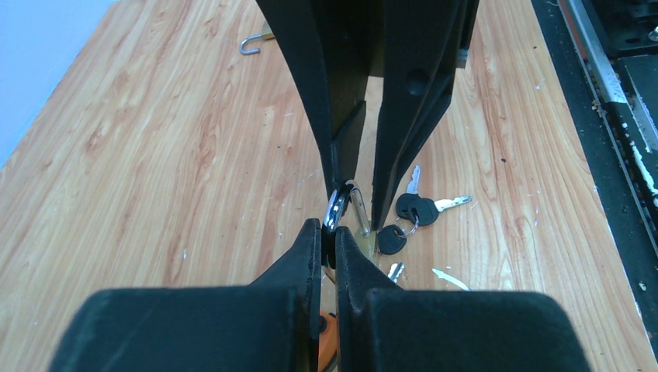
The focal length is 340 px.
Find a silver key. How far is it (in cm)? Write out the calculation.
Pixel: (444, 204)
Edges: (436, 207), (469, 195)
Apparent span = sqrt((469 - 436)^2 + (207 - 195)^2) = 35 px
Real span: about 2.9 cm
Distance = focal length * real span / apparent span = 340 * 2.9 / 35 = 28.2 cm
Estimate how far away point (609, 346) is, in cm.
20.4
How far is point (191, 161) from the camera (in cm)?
37.9
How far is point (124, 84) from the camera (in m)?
0.50
